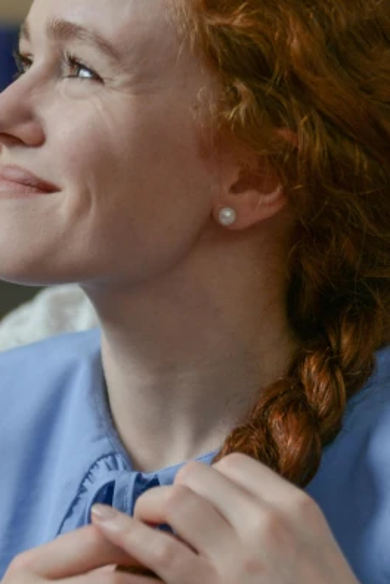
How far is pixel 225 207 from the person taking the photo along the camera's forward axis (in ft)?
2.93

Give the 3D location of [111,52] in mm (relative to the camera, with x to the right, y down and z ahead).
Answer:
(-52, -151, 875)

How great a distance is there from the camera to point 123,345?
0.92 m

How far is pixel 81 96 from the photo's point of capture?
0.88 metres

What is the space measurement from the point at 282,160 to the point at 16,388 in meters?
0.28

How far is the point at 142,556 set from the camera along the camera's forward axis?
748 mm

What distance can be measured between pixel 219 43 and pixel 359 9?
10cm

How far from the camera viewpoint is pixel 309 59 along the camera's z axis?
88 cm

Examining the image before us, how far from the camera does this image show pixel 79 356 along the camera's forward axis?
3.41 feet

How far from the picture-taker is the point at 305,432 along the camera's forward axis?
0.86 metres

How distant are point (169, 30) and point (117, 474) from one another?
11.3 inches

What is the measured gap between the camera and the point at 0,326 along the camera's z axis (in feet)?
4.31

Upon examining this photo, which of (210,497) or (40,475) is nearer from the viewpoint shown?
(210,497)

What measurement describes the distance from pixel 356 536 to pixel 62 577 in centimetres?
19

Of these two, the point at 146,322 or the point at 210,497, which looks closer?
the point at 210,497

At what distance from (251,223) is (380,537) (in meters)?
0.22

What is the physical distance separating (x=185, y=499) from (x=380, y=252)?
272 millimetres

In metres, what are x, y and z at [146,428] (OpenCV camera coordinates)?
(-0.03, 0.09, 0.94)

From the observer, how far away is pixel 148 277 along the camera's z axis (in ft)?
2.91

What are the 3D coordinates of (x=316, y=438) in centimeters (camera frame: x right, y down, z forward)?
(8, 9, 87)
